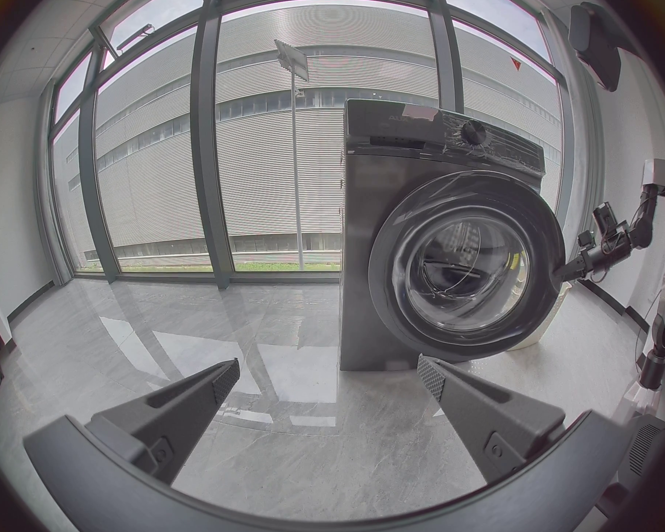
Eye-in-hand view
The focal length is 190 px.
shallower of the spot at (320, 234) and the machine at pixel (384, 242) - The machine at pixel (384, 242)
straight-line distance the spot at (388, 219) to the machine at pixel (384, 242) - 2.0 in
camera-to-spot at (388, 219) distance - 16.1 in
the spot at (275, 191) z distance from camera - 43.4 in
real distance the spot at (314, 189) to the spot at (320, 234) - 11.6 in
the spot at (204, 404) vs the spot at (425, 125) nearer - The spot at (204, 404)
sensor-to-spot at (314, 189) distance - 43.4 in
